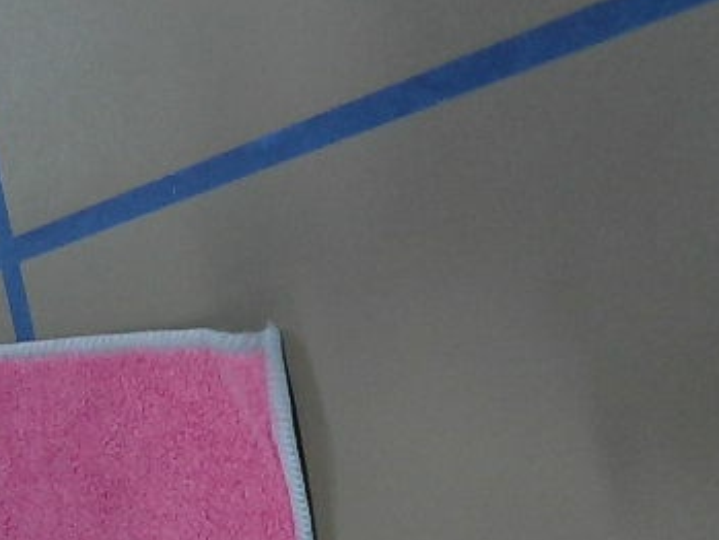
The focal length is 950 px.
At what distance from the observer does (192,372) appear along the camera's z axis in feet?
1.023

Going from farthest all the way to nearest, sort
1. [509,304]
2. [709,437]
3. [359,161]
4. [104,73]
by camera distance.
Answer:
[104,73]
[359,161]
[509,304]
[709,437]

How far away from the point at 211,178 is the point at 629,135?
5.21 inches

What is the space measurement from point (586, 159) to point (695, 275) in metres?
0.040

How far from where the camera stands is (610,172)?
0.249 metres

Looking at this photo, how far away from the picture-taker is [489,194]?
0.867 ft

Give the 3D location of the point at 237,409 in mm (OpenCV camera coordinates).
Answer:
(-39, 45, 304)

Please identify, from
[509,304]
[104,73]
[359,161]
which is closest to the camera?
[509,304]

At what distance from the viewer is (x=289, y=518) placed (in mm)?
295

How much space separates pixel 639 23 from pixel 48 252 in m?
0.217

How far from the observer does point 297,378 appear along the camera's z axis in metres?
0.296

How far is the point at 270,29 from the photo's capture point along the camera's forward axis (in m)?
0.297

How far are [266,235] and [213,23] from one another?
7.1 cm

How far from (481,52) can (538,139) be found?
0.096 ft

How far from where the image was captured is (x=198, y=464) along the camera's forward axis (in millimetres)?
312

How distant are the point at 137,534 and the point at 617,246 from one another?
191 millimetres

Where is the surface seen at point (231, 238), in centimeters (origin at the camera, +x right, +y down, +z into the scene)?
(-4.1, -1.0, 30.6)

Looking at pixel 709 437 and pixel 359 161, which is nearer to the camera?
pixel 709 437

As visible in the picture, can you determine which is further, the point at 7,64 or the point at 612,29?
the point at 7,64

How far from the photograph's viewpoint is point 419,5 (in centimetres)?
27.3

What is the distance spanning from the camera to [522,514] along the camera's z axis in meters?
0.262

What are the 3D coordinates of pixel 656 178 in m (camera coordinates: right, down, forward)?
(0.074, -0.023, 0.244)

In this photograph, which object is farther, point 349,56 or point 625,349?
point 349,56
